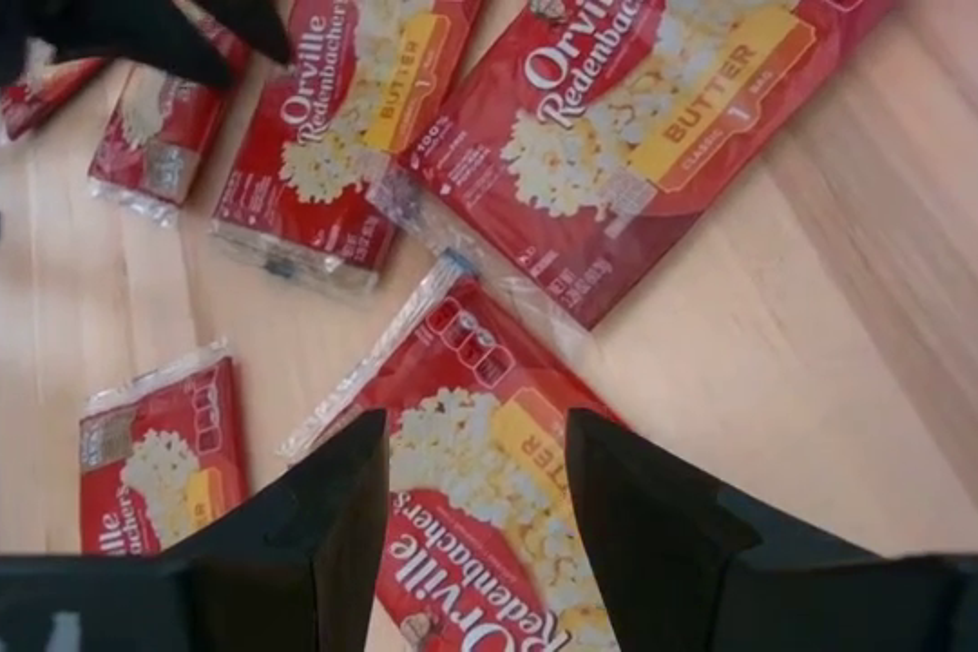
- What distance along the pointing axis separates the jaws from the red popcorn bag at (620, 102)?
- 0.114 meters
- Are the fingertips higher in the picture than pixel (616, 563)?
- yes
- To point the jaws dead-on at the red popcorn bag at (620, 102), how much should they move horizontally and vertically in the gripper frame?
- 0.053 meters right, 0.058 meters up
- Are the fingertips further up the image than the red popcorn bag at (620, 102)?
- no
